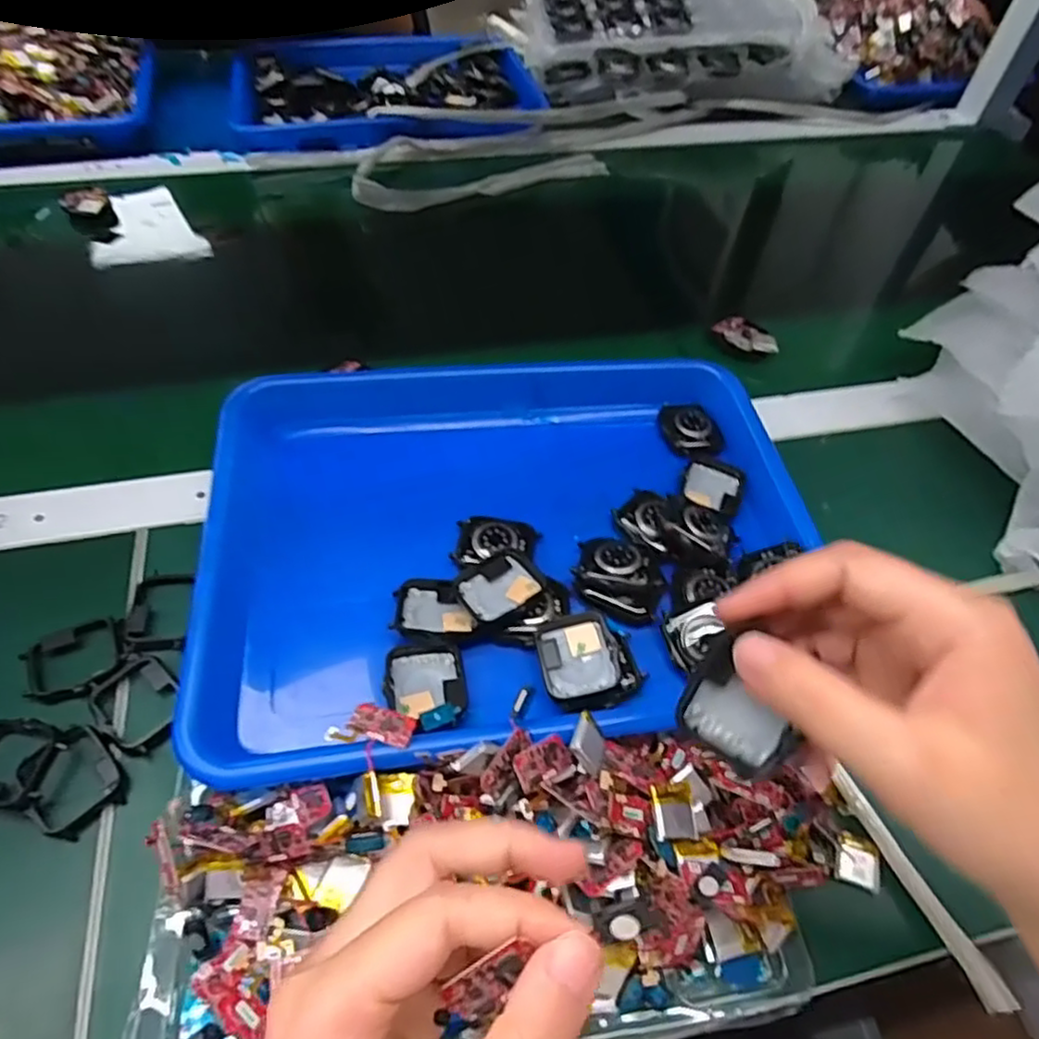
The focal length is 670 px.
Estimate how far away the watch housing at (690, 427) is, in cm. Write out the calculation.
Opposite edges: (658, 430), (720, 430)
Physical span ≈ 4.0 cm
Span in the image = 720 - 658 = 62 px
Depth = focal length × physical span / span in the image = 670 × 4.0 / 62 = 43.2 cm
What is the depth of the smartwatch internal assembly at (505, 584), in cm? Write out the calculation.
Opposite edges: (465, 606), (533, 567)
Physical span ≈ 4.1 cm
Span in the image = √((533 - 465)² + (606 - 567)²) = 78 px
Depth = focal length × physical span / span in the image = 670 × 4.1 / 78 = 35.2 cm
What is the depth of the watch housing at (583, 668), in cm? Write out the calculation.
Opposite edges: (567, 616), (604, 708)
Physical span ≈ 4.9 cm
Span in the image = √((604 - 567)² + (708 - 616)²) = 99 px
Depth = focal length × physical span / span in the image = 670 × 4.9 / 99 = 33.2 cm
